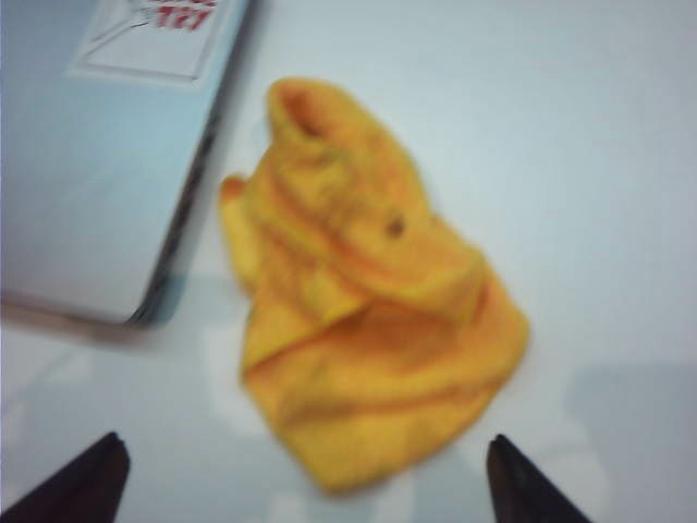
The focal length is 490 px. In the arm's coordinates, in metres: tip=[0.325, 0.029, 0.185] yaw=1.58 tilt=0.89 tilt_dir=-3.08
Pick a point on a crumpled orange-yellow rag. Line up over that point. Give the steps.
Crumpled orange-yellow rag: at (358, 315)
Where the gripper would land: (358, 443)
Offset right in the image: about 0.000 m
Offset up in the image: about 0.060 m
Image right, in the arm's axes = (cos(yaw), sin(yaw)) = (cos(1.58), sin(1.58)) = (-0.009, 1.000)
Image up, in the arm's axes = (-sin(yaw), cos(yaw)) = (-1.000, -0.009)
Move = offset right * image right + offset up * image up = 0.000 * (-0.009, 1.000) + 0.060 * (-1.000, -0.009) = (-0.060, -0.001) m
New position = tip + move = (0.325, 0.029) + (-0.060, -0.001) = (0.265, 0.028) m
Length of the move = sqrt((-0.060)^2 + (-0.001)^2) = 0.060 m
Lined up before the move (within 0.02 m)? 0.060 >= 0.02, so no
